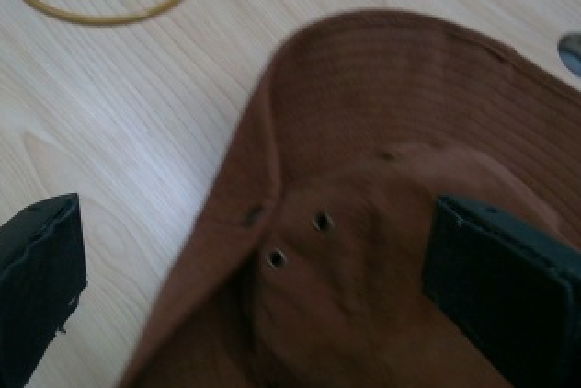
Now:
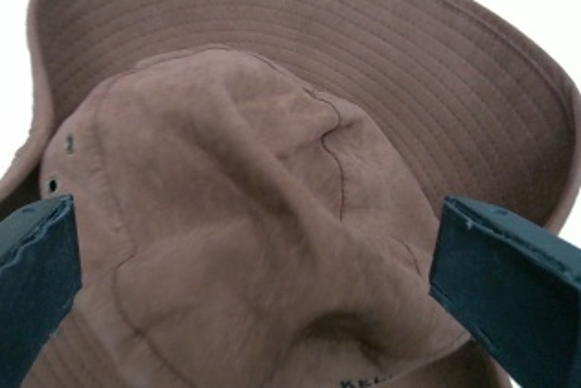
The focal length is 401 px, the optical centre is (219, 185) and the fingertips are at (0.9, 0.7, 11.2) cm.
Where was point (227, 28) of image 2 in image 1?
[390, 115]
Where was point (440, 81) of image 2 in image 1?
out of view
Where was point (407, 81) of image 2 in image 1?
[551, 183]
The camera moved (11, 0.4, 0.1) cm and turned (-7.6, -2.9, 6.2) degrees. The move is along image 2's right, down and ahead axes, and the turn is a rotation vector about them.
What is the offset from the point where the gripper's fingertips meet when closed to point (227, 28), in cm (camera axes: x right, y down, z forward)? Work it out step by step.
Match in image 1: (390, 115)
Lens distortion: small
With the camera's turn undone = (390, 115) rotated by (7.6, 2.9, -6.2) degrees = (409, 36)
Parallax in x = 409 - 227 = 182 px
Pixels from centre = 409 - 219 = 190 px
Depth = (focal length * move right - pixels from centre * move ahead) / parallax = (401 * 11 - 190 * 0.1) / 182 = (4411 - 19) / 182 = 4392 / 182 = 24.1 cm
Right of the camera = (x - centre x) * depth / focal length = (227 - 219) * 24.1 / 401 = 0.5 cm
Down from the camera = (y - centre y) * depth / focal length = (28 - 185) * 24.1 / 401 = -9.4 cm
Offset = (right, down, depth) - fingertips = (0.5, -9.4, 24.1) - (0.9, 0.7, 11.2) = (-0.4, -10.1, 12.9) cm
Between the fingers? no
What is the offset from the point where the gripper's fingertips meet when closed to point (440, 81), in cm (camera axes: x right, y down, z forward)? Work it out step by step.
Match in image 1: out of view, so can't triangulate
Depth by eye ≈ 23.1 cm
Right of the camera = (x - centre x) * depth / focal length = (440 - 219) * 23.1 / 401 = 12.7 cm
Down from the camera = (y - centre y) * depth / focal length = (81 - 185) * 23.1 / 401 = -6.0 cm
Offset = (right, down, depth) - fingertips = (12.7, -6.0, 23.1) - (0.9, 0.7, 11.2) = (11.8, -6.7, 11.9) cm
Between the fingers? no
